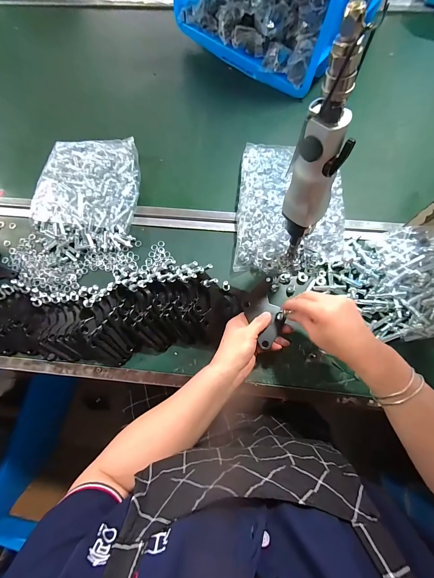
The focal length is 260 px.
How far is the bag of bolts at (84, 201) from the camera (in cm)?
51.6
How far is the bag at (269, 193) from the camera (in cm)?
48.3
